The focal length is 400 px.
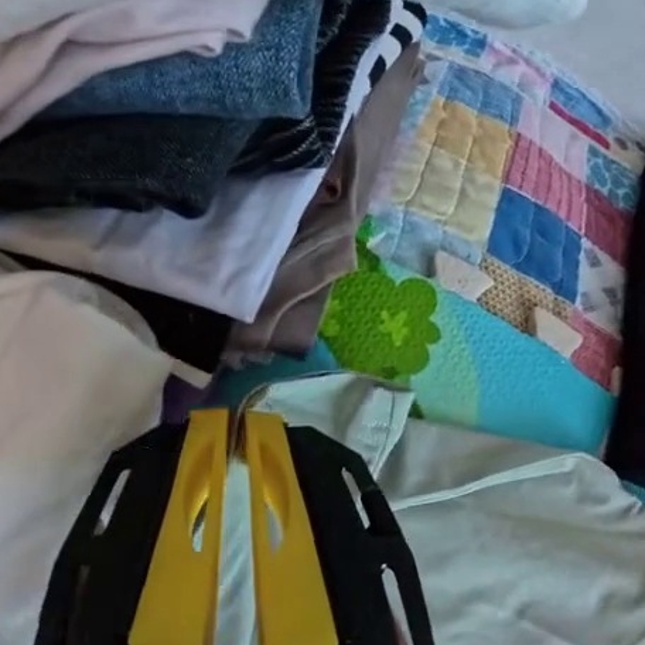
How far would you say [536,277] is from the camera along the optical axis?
338 millimetres

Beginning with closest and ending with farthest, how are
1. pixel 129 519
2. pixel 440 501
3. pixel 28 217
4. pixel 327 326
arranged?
pixel 129 519 → pixel 28 217 → pixel 440 501 → pixel 327 326

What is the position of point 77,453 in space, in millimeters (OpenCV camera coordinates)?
(-90, 46, 122)

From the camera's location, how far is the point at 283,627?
53 millimetres

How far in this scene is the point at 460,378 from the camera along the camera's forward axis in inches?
11.62

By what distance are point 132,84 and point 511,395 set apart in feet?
0.998

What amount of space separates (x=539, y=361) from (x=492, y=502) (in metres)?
0.122

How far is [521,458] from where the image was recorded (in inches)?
10.14

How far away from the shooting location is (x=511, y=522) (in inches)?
9.57

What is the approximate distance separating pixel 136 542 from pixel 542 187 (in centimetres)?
45.1

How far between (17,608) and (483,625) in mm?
284

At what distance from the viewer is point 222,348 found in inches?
9.09

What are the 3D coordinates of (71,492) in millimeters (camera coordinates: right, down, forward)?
(-96, 63, 122)

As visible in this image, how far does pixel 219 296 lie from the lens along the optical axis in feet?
0.642

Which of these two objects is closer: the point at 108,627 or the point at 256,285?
the point at 108,627

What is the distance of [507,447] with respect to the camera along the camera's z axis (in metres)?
0.265

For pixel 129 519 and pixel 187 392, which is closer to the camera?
pixel 129 519

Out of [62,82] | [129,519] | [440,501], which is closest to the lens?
[129,519]

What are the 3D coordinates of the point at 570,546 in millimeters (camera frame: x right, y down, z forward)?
(191, 146, 236)

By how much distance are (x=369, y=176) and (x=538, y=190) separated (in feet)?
0.615

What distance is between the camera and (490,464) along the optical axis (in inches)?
10.07

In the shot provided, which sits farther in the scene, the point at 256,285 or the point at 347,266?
the point at 347,266

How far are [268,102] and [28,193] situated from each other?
0.129 meters
